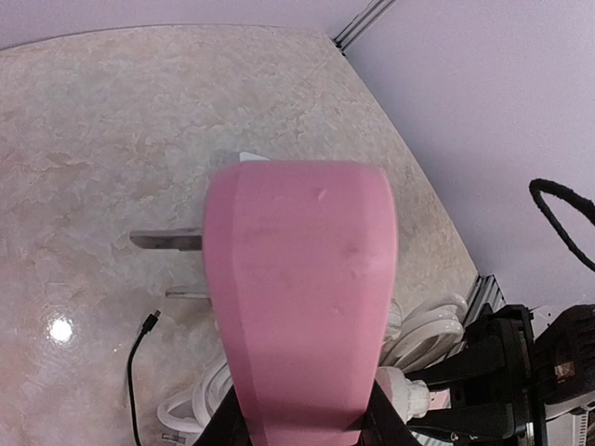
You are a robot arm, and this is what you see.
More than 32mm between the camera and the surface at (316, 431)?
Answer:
Yes.
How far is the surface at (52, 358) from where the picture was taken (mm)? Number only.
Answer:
213
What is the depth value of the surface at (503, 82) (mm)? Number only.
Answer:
578
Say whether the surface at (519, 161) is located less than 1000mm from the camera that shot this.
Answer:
Yes.
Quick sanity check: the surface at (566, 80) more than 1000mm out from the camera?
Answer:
No.
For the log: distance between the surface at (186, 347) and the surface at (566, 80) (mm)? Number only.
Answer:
809
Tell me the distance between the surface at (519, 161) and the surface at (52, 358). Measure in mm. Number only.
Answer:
853
